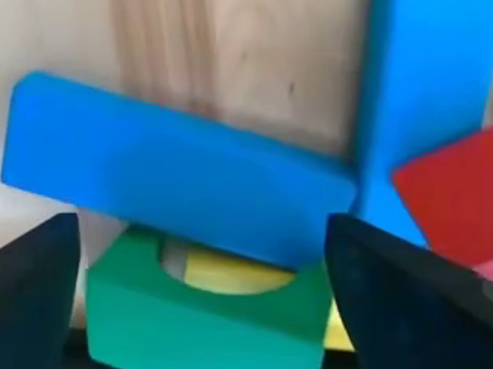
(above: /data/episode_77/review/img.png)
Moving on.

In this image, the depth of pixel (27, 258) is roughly 7.3 cm.
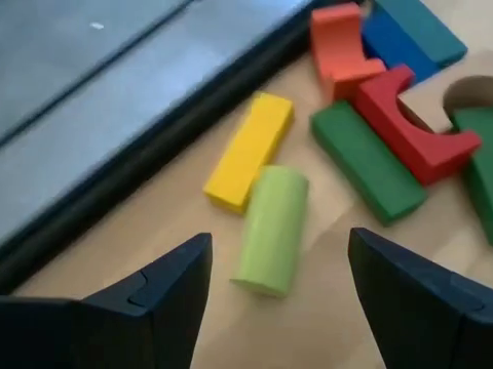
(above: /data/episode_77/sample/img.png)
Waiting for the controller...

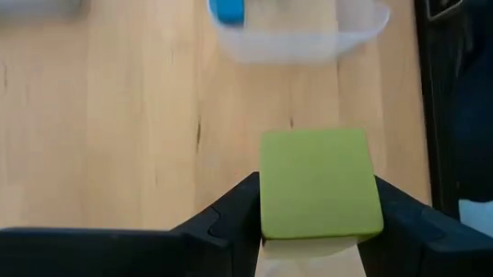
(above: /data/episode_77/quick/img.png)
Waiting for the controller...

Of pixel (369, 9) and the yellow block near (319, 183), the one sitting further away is pixel (369, 9).
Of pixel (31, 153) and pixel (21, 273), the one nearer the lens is pixel (21, 273).
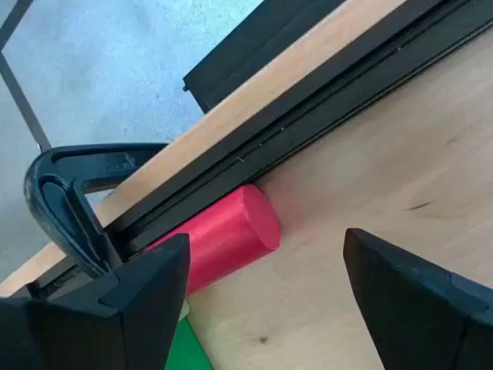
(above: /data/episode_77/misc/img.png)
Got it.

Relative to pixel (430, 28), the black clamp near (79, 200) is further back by 5.1 cm.
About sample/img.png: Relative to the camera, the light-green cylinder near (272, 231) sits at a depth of 16.0 cm.
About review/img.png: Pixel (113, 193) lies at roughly 12.6 cm from the camera.
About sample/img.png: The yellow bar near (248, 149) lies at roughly 19.4 cm from the camera.
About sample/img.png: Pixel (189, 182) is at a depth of 20.8 cm.
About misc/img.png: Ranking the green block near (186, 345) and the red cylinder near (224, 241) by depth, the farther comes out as the green block.
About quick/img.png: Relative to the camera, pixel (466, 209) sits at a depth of 29.7 cm.
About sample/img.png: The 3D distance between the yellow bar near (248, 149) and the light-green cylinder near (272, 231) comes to 5.6 cm.
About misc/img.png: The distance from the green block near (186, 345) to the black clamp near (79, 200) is 9.2 cm.
